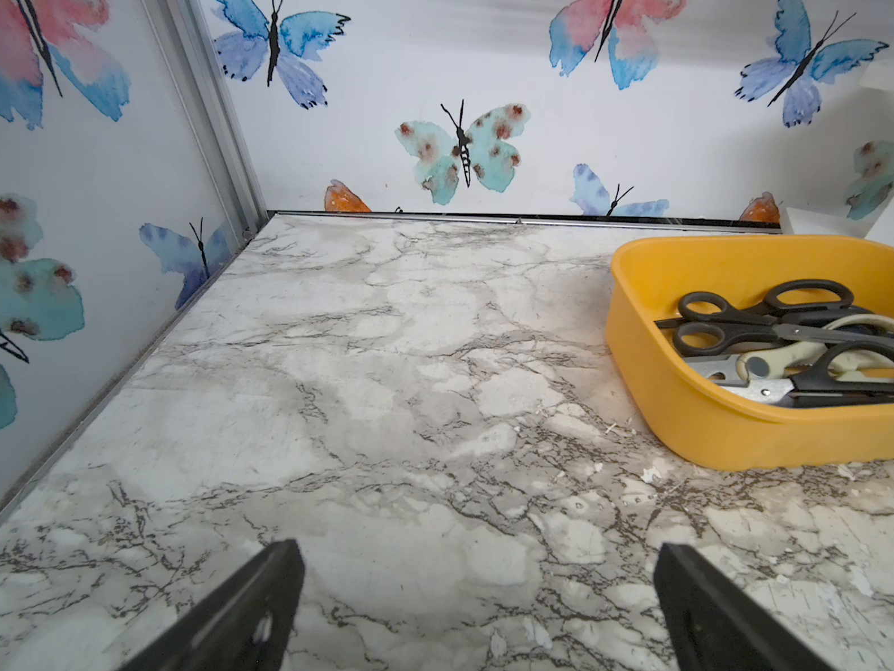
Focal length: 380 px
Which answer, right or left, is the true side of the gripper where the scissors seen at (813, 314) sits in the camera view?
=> right
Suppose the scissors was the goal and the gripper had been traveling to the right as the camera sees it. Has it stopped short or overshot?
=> stopped short
